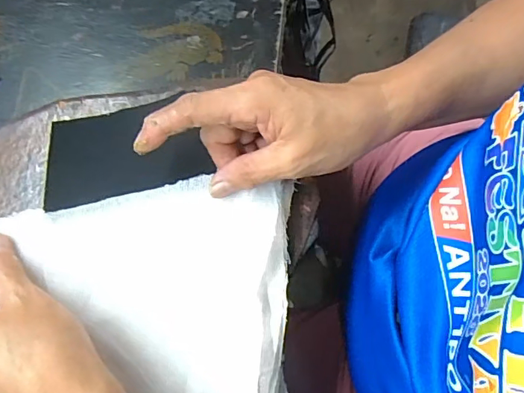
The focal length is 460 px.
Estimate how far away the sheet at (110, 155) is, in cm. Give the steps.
Edge pixels: (43, 199), (211, 159)
Real size ≈ 11.9 cm
Size in the image = √((211 - 43)² + (199 - 159)²) = 173 px
Distance = focal length × real size / size in the image = 460 × 11.9 / 173 = 31.6 cm
